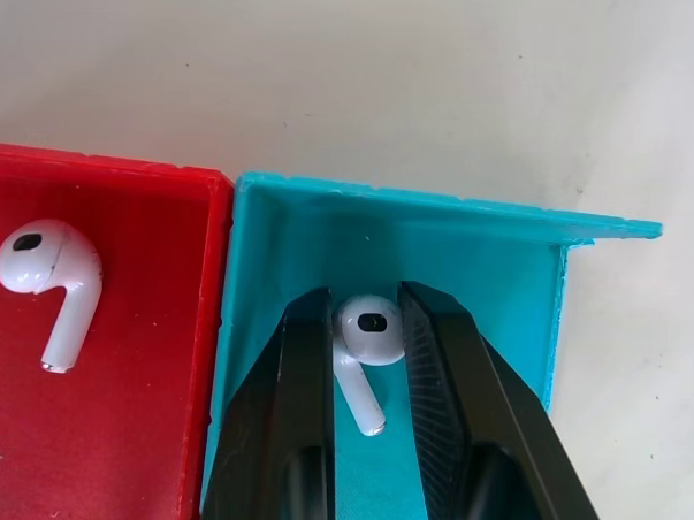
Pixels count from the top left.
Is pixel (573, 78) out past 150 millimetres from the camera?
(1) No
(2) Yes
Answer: 1
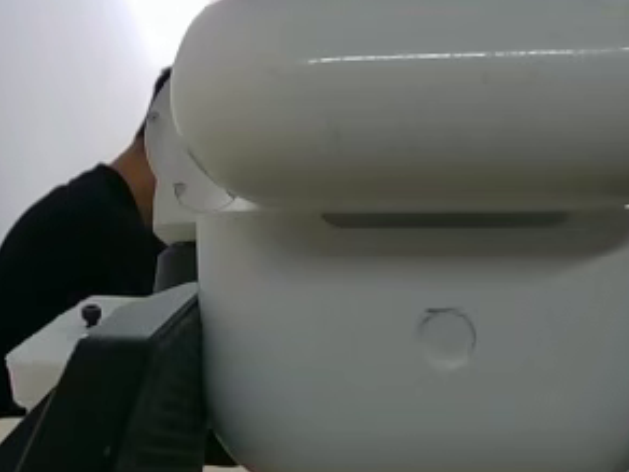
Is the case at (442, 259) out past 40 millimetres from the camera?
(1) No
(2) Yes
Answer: 2
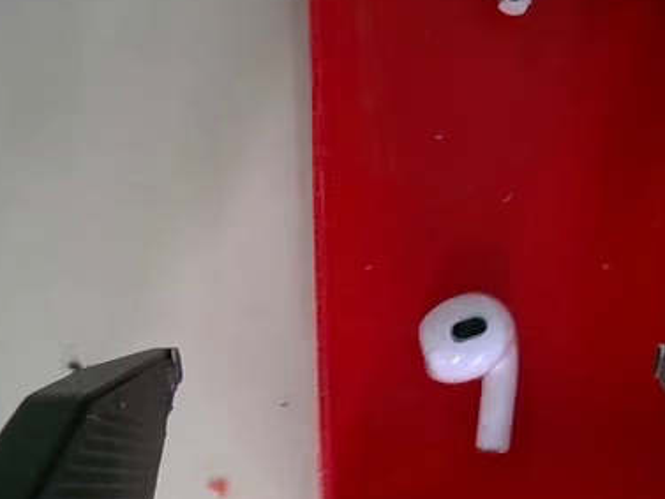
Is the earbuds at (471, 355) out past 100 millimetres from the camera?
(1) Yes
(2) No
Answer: 1
